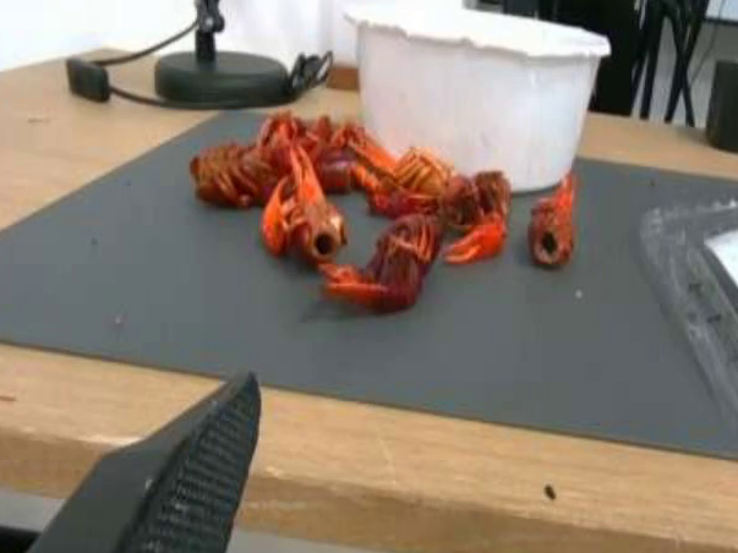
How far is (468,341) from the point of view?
29.1 centimetres

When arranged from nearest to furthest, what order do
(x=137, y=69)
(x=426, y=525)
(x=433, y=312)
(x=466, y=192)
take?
(x=426, y=525) < (x=433, y=312) < (x=466, y=192) < (x=137, y=69)

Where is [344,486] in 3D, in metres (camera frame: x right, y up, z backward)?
(-0.008, -0.056, -0.214)

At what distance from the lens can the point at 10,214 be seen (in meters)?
0.407

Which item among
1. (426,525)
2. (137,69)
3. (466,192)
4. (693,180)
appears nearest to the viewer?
(426,525)

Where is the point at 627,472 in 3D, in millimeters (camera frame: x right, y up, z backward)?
(98, -56, -216)

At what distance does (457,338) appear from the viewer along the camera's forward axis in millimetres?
293

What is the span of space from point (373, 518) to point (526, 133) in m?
0.303

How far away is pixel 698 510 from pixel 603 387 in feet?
0.227

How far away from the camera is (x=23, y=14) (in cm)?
91.5

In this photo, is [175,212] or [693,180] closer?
[175,212]

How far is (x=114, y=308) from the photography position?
31.0cm

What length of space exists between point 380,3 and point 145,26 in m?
0.345

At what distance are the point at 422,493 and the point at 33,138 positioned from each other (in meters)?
0.458

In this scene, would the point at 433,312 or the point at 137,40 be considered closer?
the point at 433,312

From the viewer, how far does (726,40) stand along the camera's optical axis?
2.506 m

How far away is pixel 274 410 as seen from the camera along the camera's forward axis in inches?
9.78

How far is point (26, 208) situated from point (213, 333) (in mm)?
195

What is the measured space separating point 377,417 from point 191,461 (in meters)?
0.154

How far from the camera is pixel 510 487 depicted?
0.211 m

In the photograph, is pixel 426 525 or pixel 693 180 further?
pixel 693 180

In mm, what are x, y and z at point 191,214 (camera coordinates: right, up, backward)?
(-113, 29, -411)

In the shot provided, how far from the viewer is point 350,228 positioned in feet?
1.323
